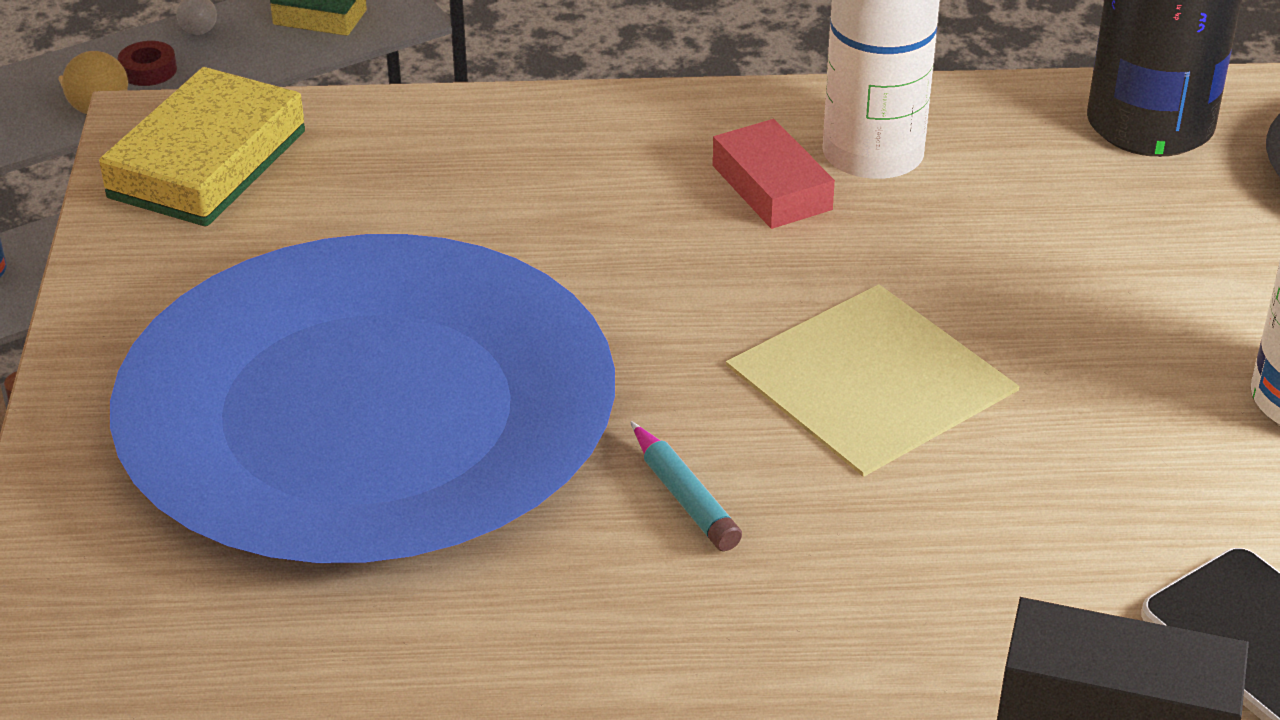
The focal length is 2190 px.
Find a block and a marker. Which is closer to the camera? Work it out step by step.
Block: pixel (773, 173), depth ≈ 124.5 cm
Marker: pixel (688, 491), depth ≈ 105.5 cm
Depths: 105.5 < 124.5
Answer: marker
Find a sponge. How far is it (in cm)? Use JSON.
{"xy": [203, 146], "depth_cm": 125.4}
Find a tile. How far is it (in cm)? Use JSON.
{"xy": [871, 378], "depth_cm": 113.5}
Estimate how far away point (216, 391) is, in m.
1.124
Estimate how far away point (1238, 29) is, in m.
3.165
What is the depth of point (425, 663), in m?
0.988
